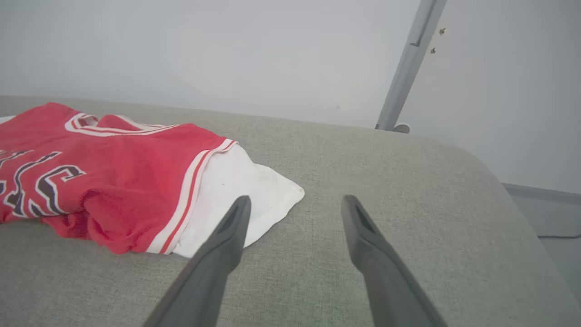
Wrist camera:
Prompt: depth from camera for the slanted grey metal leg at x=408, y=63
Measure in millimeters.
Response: 471

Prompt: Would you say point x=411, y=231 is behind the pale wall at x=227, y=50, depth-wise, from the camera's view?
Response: No

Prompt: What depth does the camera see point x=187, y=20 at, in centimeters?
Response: 41.4

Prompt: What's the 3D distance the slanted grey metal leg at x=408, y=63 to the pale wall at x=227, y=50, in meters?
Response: 0.379

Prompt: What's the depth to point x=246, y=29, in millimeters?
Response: 410

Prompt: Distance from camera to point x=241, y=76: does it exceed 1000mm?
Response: No

